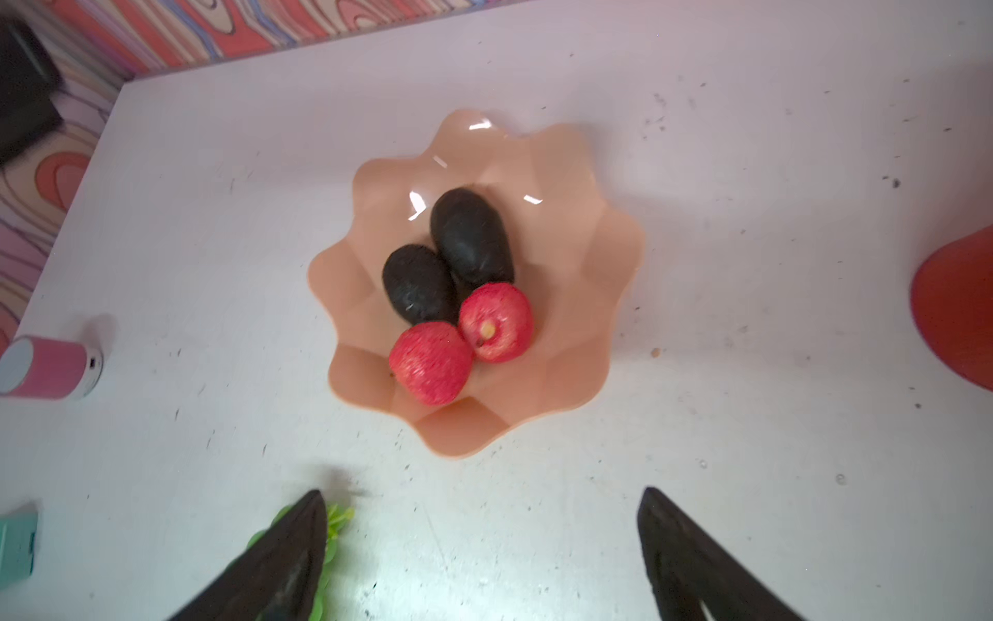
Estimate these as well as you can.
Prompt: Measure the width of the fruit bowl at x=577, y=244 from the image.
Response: I'd say 0.237 meters.

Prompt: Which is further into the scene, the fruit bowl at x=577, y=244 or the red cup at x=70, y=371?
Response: The red cup is farther.

